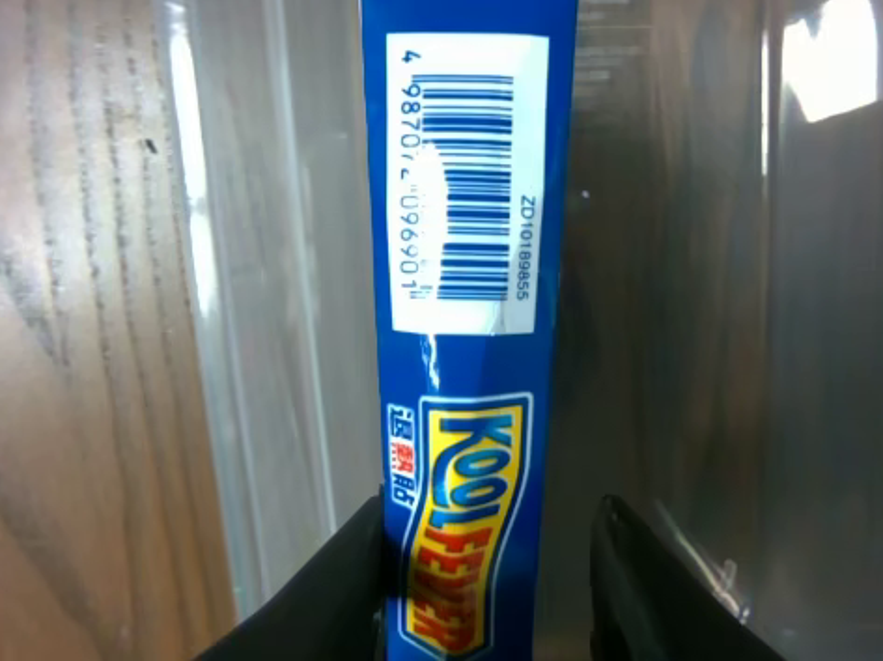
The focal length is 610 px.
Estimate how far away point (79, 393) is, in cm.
18.1
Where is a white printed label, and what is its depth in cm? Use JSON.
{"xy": [465, 75], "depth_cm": 6.8}
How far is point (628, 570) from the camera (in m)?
0.073
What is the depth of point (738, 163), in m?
0.178
